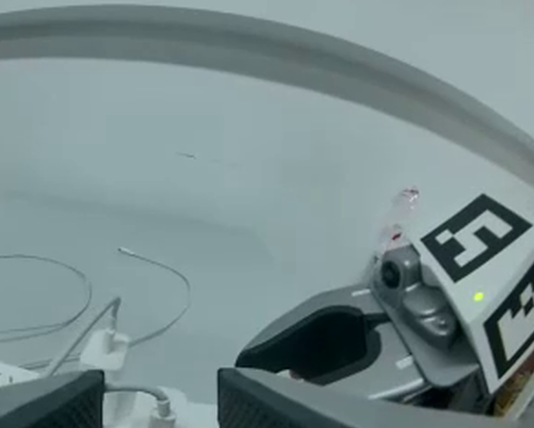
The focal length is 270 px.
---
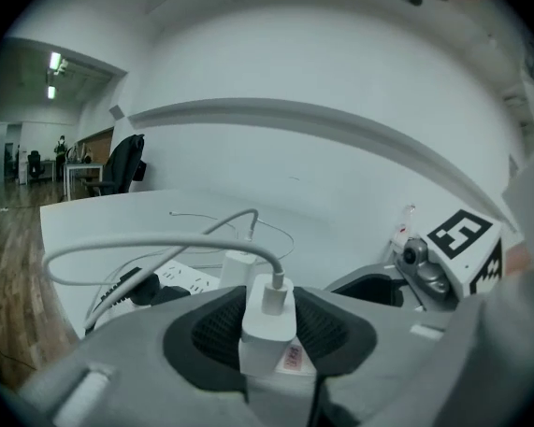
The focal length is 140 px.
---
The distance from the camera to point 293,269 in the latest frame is 288 millimetres.
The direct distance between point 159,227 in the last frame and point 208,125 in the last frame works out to 1269 millimetres.
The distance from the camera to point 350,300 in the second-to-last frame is 207 millimetres.
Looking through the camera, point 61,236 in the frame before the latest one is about 515 millimetres away.
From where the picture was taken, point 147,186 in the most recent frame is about 1555 millimetres away.
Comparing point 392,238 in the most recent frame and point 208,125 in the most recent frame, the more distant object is point 208,125 in the most recent frame.
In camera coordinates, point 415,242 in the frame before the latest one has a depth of 187 millimetres.
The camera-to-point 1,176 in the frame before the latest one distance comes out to 905 millimetres.
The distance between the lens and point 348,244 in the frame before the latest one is 1275 millimetres.
